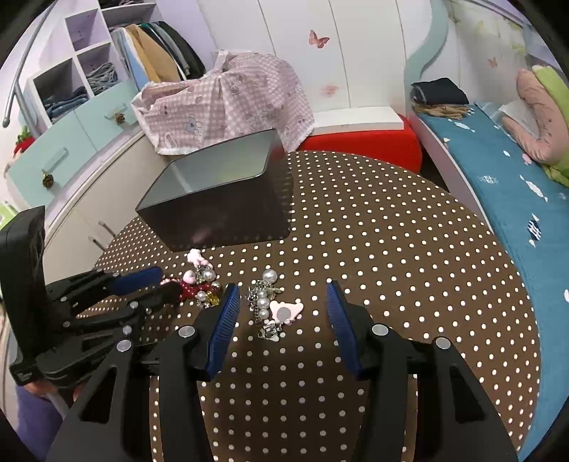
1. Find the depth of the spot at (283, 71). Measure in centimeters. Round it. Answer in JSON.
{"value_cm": 92}
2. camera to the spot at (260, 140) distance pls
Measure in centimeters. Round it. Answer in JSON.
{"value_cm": 20}
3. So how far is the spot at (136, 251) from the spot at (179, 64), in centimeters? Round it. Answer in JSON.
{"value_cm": 122}
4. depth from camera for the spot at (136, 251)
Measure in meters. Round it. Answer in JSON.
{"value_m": 0.26}
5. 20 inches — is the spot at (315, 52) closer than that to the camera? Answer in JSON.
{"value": false}
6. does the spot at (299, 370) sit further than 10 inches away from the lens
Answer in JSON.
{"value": false}
